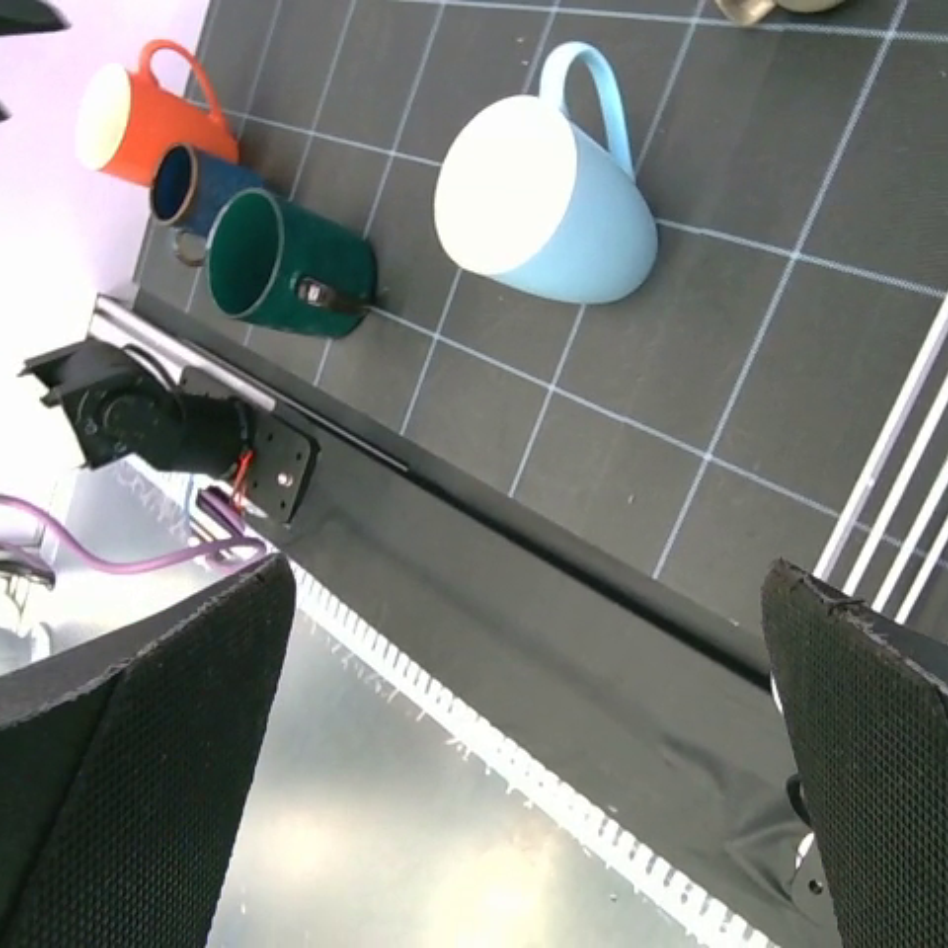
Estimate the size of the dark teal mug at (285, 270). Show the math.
Actual size: about 12.1 cm
Endpoints: (210, 236), (366, 308)
Size in pixels = sqrt((366 - 210)^2 + (308 - 236)^2) = 172 px
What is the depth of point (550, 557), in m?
0.460
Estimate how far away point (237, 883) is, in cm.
59.9
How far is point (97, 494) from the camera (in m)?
0.775
